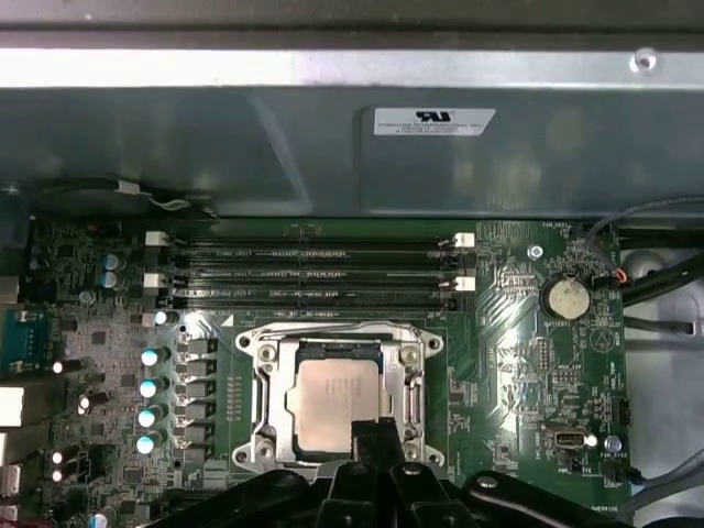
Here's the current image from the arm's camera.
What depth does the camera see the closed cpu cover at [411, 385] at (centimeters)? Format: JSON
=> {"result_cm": 21}
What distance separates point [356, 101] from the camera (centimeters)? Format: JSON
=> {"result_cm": 10}
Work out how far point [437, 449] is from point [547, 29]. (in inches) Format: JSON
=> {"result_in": 7}
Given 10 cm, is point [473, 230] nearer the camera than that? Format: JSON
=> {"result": false}
